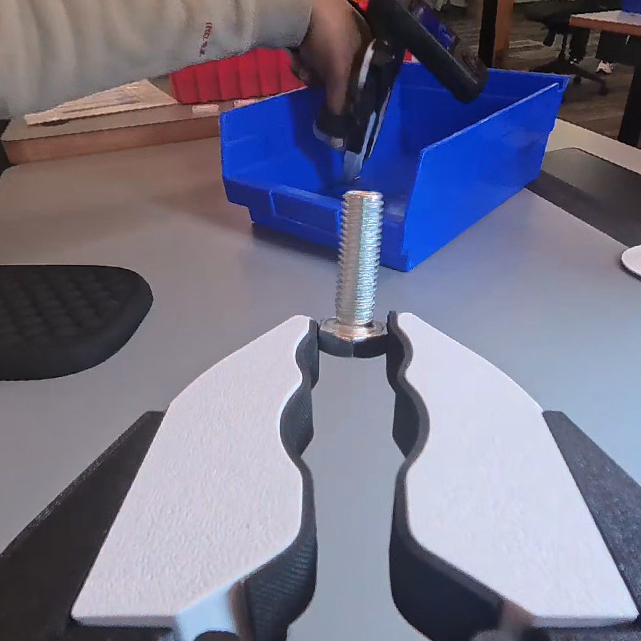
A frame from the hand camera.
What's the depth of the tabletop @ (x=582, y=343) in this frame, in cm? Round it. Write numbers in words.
Thirty-five centimetres.

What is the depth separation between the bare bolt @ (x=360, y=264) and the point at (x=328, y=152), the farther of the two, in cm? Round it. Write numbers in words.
Forty-seven centimetres.

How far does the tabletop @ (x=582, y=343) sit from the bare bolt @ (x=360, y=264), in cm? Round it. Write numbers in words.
Twenty-eight centimetres.

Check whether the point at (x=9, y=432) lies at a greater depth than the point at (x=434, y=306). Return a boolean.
False

